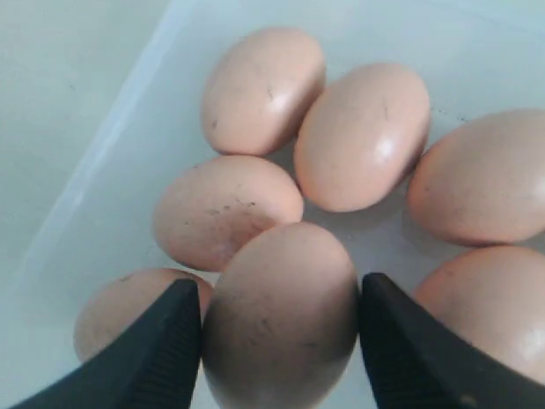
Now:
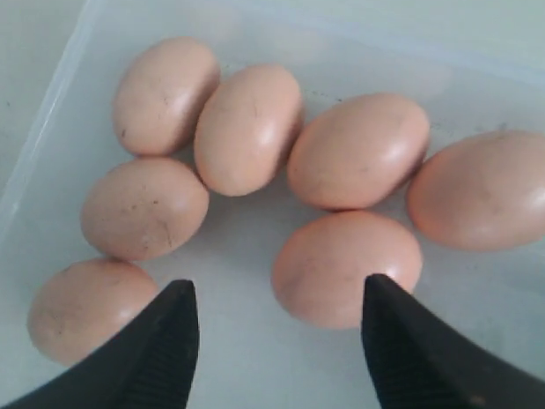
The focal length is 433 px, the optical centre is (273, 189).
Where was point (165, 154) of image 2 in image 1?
[260, 154]
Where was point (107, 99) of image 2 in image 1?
[186, 92]
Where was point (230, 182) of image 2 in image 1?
[337, 194]
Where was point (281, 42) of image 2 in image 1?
[392, 48]
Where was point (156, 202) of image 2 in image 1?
[248, 207]
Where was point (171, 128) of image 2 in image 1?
[271, 124]
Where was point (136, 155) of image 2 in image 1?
[225, 153]
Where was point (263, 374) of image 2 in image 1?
out of view
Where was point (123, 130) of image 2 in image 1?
[215, 121]
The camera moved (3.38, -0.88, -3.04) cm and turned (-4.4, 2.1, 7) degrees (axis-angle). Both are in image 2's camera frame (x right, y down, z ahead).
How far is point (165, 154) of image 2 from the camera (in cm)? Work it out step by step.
In image 1: (260, 154)
Lens distortion: small
Corrected for the turn = (260, 154) rotated by (4.4, -2.1, -7) degrees = (238, 123)
Disparity in x = 238 − 165 = 73 px
Pixels from centre = 238 − 273 = -35 px
Depth = (focal length × move right − pixels from centre × move ahead) ÷ disparity = (433 × 3.38 − (-35) × (-3.04)) ÷ 73 = (1463.54 − 106.4) ÷ 73 = 1357.14 ÷ 73 = 18.6 cm
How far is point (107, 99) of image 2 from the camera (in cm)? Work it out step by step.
In image 1: (186, 92)
Lens distortion: small
Corrected for the turn = (186, 92) rotated by (4.4, -2.1, -7) degrees = (154, 68)
Disparity in x = 154 − 107 = 47 px
Pixels from centre = 154 − 273 = -119 px
Depth = (focal length × move right − pixels from centre × move ahead) ÷ disparity = (433 × 3.38 − (-119) × (-3.04)) ÷ 47 = (1463.54 − 361.76) ÷ 47 = 1101.78 ÷ 47 = 23.4 cm
